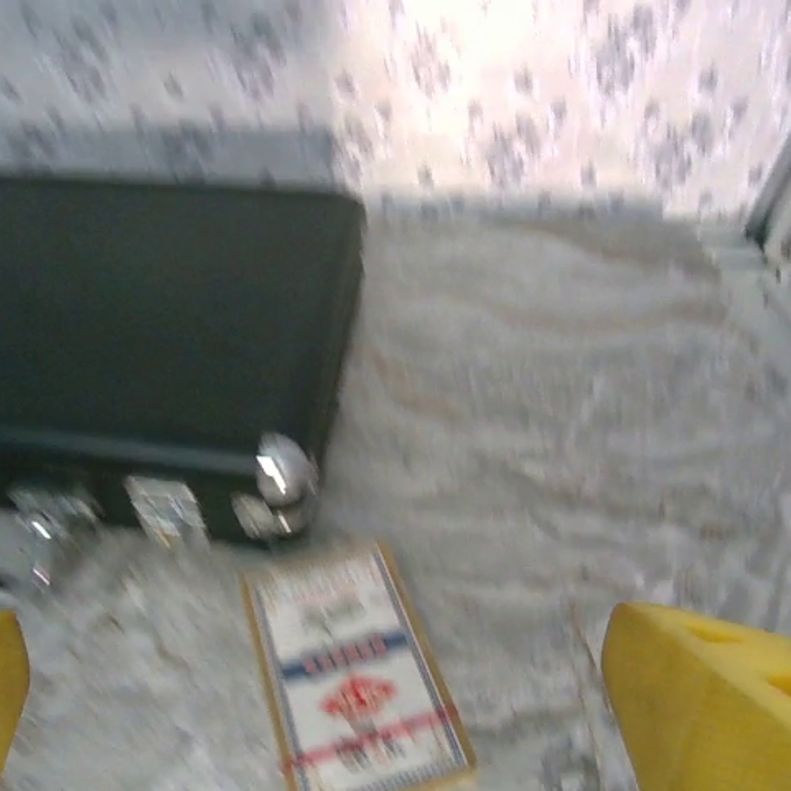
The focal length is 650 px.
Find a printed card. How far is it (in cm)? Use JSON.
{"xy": [356, 668], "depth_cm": 22.0}
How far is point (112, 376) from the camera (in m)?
0.26
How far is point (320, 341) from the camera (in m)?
0.27
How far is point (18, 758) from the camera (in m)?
0.22
